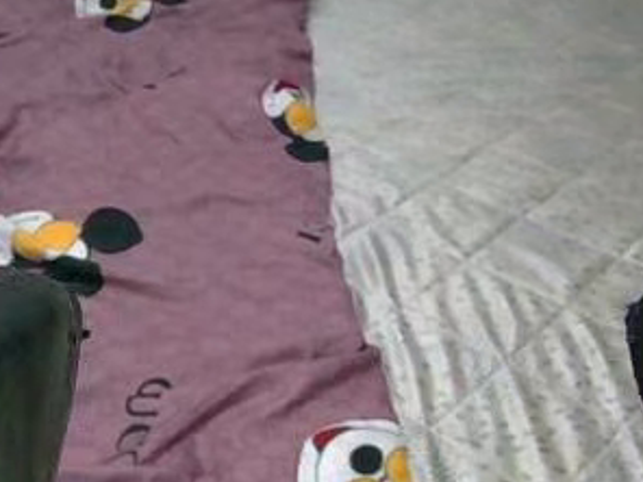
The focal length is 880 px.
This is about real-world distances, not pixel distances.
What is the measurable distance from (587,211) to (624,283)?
10.8cm

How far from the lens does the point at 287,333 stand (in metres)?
0.626

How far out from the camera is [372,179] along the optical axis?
857mm

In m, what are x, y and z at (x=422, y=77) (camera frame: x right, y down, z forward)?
(0.118, -0.193, 1.050)

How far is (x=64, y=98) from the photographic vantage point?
2.870ft

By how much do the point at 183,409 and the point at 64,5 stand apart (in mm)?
638

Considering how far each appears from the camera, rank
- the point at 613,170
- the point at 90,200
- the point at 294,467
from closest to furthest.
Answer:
the point at 294,467, the point at 90,200, the point at 613,170

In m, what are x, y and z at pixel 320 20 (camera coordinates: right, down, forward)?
(-0.002, -0.289, 1.165)

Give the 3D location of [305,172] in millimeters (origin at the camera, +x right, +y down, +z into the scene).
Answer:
(-16, -64, 830)

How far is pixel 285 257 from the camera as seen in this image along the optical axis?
70.8 cm

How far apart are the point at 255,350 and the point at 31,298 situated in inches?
20.71

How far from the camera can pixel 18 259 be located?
68.1 centimetres

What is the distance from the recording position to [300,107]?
881 millimetres

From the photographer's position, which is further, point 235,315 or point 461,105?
point 461,105

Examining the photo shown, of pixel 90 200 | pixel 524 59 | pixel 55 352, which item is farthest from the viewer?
pixel 524 59

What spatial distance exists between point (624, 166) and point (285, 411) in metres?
0.514

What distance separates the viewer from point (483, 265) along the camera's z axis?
757 mm

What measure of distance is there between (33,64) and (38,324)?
2.972 feet

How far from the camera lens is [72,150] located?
807mm

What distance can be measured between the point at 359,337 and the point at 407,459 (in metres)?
0.098

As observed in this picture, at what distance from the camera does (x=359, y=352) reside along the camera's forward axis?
2.049 feet

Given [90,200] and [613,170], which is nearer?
[90,200]

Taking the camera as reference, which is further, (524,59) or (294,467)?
(524,59)
